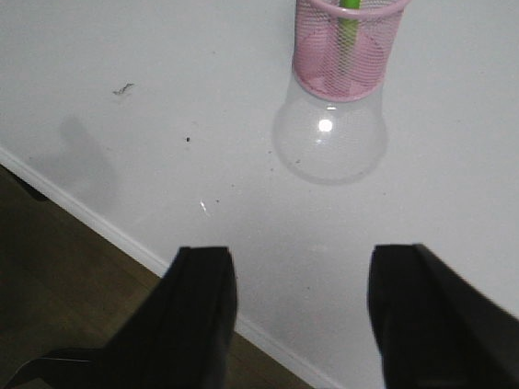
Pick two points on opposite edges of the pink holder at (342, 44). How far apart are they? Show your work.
True span ≈ 7.3 cm
Opposite edges: (295, 24), (398, 24)
Apparent span = 398 - 295 = 103 px
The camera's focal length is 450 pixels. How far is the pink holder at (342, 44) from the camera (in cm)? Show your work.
Depth = focal length * true span / apparent span = 450 * 7.3 / 103 = 31.9 cm
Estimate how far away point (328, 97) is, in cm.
37.4
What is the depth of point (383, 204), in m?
0.333
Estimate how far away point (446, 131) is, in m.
0.366
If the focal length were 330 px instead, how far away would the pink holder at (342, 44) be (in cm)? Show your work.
Depth = focal length * true span / apparent span = 330 * 7.3 / 103 = 23.4 cm
